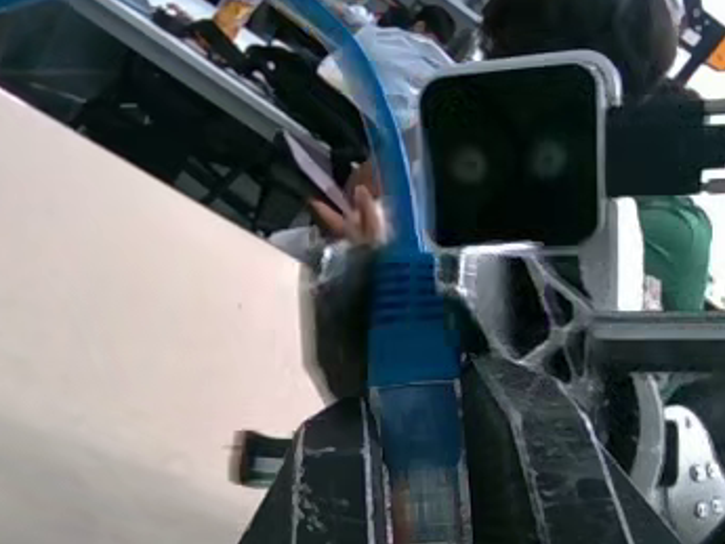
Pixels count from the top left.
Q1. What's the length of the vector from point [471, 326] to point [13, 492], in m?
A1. 0.231 m.

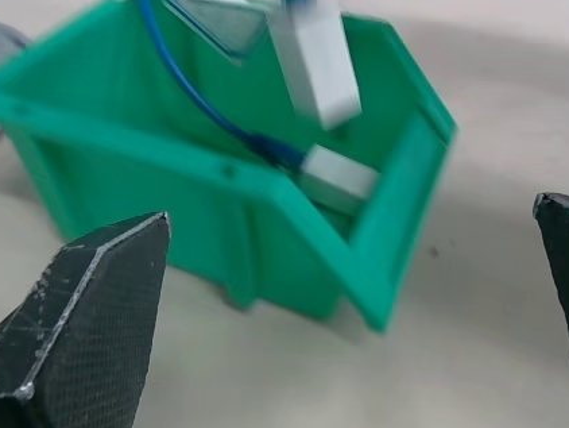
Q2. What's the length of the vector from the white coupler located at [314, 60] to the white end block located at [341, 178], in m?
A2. 0.079 m.

